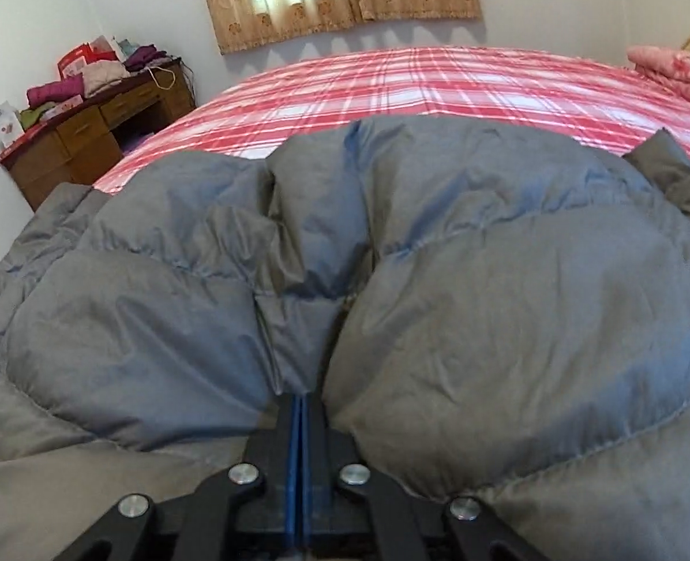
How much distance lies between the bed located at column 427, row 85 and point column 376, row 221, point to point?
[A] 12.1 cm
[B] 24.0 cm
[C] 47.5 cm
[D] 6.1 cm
[C]
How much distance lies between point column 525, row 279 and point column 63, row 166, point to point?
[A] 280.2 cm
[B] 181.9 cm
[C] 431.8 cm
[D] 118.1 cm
[B]
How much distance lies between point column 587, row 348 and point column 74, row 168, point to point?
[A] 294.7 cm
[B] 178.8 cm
[B]
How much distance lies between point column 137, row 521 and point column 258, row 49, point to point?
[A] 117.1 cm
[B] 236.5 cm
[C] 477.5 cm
[B]
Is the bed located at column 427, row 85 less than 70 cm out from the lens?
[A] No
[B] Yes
[B]
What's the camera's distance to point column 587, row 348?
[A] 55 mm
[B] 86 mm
[B]
